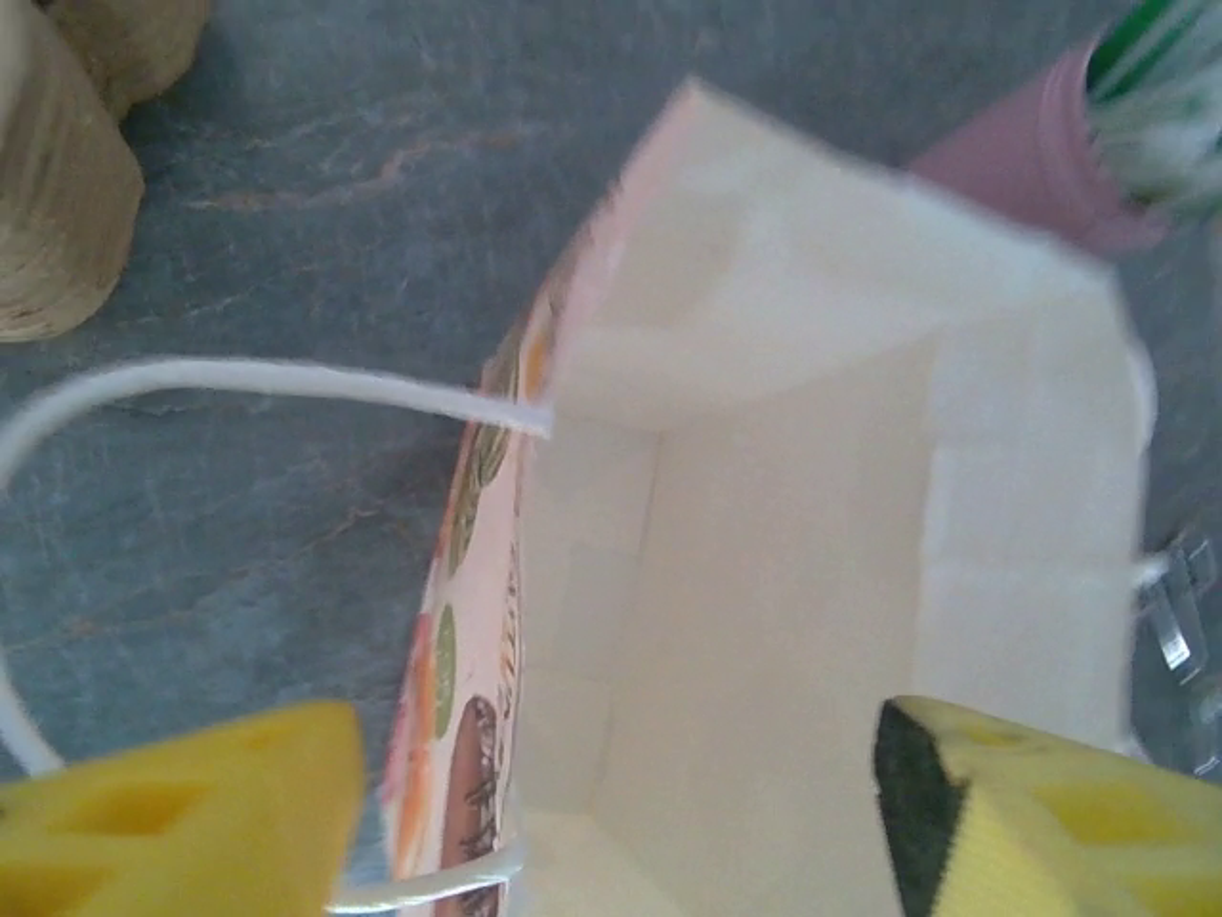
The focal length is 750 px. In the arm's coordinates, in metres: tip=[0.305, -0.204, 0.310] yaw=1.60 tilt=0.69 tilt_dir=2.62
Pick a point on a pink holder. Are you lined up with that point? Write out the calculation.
Pink holder: at (1041, 153)
Spot straight below the gripper: (381, 602)
Error right in the image ≈ 0.295 m
Error up in the image ≈ 0.214 m
Image right, in the arm's axes = (cos(yaw), sin(yaw)) = (cos(1.60), sin(1.60)) = (-0.029, 1.000)
Image up, in the arm's axes = (-sin(yaw), cos(yaw)) = (-1.000, -0.029)
Move = error right · image right + error up · image up = 0.295 · (-0.029, 1.000) + 0.214 · (-1.000, -0.029) = (-0.223, 0.289) m
New position = tip + move = (0.305, -0.204) + (-0.223, 0.289) = (0.082, 0.085) m
Distance to move = √((-0.223)² + 0.289²) = 0.365 m
Lined up (within 0.02 m)? 0.365 ≥ 0.02, so no
